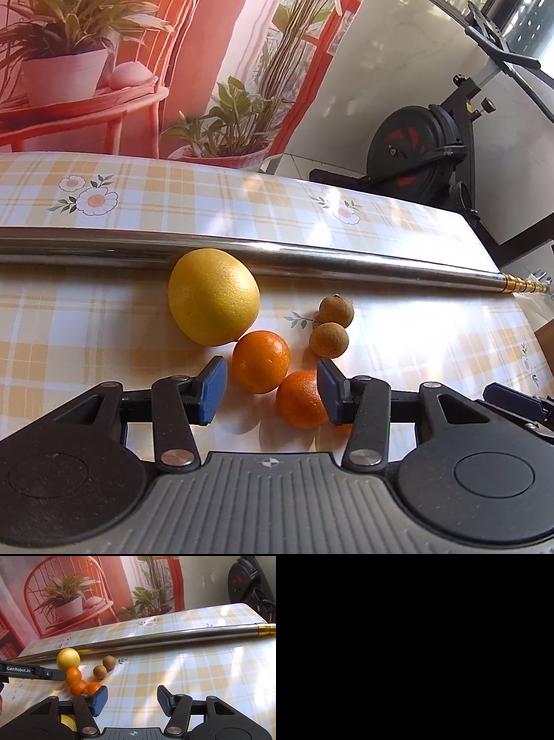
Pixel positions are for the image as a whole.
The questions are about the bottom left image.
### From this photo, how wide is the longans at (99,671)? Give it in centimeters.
Close to 2.8 centimeters.

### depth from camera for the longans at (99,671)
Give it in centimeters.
The camera is 26.5 centimeters from the longans at (99,671).

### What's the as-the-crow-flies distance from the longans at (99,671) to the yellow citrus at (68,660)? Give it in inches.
Roughly 3.1 inches in a straight line.

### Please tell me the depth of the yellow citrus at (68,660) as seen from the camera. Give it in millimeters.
284 millimeters or so.

